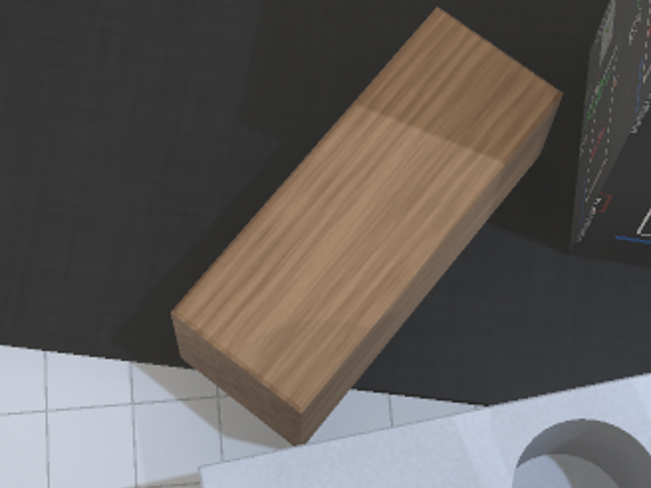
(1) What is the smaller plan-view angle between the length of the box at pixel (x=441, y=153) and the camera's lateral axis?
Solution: 52 degrees
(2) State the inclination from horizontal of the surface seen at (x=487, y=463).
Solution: 0 degrees
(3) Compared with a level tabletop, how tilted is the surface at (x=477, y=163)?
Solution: 0 degrees
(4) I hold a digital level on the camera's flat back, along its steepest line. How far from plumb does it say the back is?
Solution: 69 degrees
